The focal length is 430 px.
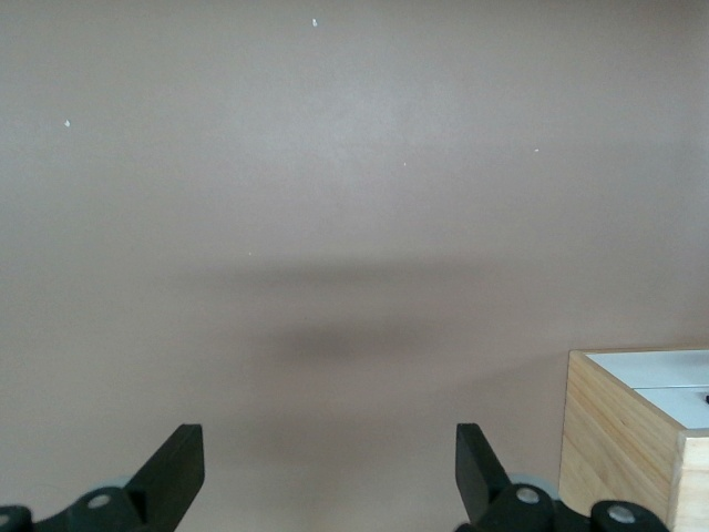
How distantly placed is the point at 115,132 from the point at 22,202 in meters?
0.15

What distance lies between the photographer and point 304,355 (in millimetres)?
562

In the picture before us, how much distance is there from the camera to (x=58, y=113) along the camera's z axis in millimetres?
495

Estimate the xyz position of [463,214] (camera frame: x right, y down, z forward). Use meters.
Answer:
(0.130, -0.070, 0.529)

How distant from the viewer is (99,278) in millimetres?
537

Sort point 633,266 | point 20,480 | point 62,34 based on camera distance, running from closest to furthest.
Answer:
point 62,34
point 633,266
point 20,480

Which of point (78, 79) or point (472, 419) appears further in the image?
point (472, 419)

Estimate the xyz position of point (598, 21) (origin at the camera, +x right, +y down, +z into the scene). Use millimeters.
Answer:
(276, -286, 487)

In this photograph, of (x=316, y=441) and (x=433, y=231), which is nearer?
(x=433, y=231)

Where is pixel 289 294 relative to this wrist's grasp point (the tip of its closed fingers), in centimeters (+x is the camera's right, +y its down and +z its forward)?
(-7.6, -3.3, 38.1)

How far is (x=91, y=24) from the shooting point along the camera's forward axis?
47.7cm

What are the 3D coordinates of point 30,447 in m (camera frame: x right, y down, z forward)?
(-0.444, 0.239, 0.578)

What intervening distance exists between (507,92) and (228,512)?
0.67 m

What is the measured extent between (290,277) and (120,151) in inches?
9.88

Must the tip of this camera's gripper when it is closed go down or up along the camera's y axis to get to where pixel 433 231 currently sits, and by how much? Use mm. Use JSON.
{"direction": "up", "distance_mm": 112}

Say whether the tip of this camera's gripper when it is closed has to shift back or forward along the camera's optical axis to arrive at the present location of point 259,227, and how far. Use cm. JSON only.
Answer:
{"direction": "forward", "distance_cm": 36.3}

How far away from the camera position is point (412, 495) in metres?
0.61

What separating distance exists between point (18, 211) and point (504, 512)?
62.6cm

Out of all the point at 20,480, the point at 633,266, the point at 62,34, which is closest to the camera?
the point at 62,34

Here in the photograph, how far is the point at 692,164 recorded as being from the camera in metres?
0.52

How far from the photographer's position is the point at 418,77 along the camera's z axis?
19.50 inches

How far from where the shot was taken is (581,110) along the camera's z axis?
1.662 feet

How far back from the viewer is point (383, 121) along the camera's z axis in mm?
505

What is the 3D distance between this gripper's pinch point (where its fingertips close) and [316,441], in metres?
0.46

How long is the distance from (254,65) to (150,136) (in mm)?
148

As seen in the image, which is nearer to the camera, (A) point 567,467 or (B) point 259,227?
(B) point 259,227

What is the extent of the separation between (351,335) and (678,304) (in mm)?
432
